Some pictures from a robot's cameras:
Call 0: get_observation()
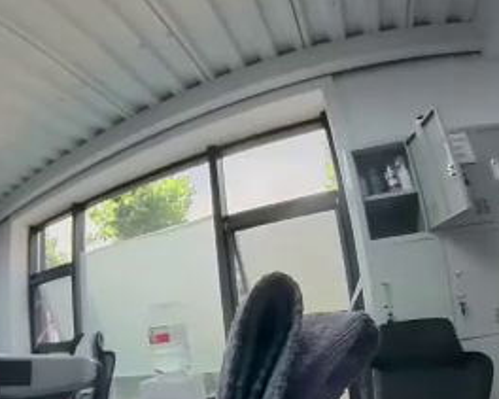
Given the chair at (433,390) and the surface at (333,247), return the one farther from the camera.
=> the surface at (333,247)
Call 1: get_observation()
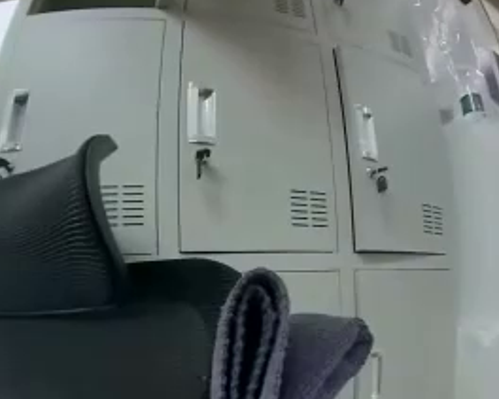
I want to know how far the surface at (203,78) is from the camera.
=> 1.6 ft
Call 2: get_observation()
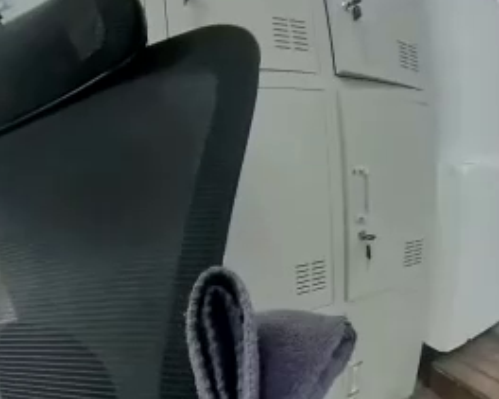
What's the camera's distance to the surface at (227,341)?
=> 0.3 ft
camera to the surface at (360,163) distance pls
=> 1.9 ft
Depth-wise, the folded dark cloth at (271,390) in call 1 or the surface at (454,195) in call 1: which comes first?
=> the folded dark cloth at (271,390) in call 1
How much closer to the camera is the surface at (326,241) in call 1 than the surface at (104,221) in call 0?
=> 7.8 ft
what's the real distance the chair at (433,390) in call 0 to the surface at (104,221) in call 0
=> 10.0 ft
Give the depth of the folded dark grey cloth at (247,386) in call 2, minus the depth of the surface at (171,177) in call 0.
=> -8.7 ft
